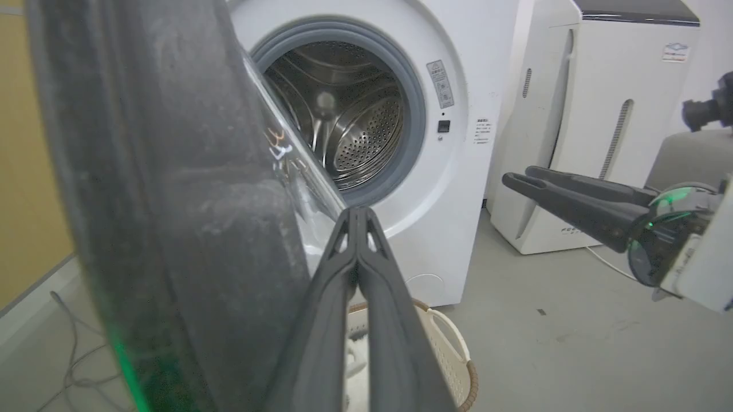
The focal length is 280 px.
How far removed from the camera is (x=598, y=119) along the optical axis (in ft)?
2.253

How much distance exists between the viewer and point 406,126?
1.691 feet

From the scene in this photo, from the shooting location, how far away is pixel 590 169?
0.750m

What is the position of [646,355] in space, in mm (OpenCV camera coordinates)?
(639, 357, 583)

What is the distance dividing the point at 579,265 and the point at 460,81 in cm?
75.7

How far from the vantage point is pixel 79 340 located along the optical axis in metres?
0.634

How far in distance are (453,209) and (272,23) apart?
45.7 centimetres

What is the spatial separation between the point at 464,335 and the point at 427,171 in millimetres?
411

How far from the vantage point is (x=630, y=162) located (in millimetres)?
755

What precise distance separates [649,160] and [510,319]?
613mm

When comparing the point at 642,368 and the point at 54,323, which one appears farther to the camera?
the point at 54,323

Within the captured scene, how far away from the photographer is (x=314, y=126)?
84.6 centimetres

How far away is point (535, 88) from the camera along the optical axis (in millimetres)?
766

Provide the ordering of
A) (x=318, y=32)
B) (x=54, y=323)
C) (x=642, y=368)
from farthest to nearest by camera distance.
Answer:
(x=54, y=323), (x=642, y=368), (x=318, y=32)

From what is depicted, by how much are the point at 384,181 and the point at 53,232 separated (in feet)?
3.271

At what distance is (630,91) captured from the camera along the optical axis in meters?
0.658

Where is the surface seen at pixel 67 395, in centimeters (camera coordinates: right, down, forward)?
(-60.1, 40.4, 52.0)

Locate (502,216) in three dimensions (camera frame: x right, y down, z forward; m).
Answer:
(0.490, 0.067, 0.979)

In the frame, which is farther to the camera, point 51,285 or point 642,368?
point 51,285

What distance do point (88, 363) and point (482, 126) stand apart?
96.6cm

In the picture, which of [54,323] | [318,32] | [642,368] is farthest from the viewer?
[54,323]

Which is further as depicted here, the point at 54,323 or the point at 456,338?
the point at 54,323

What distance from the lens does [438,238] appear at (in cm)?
60.5
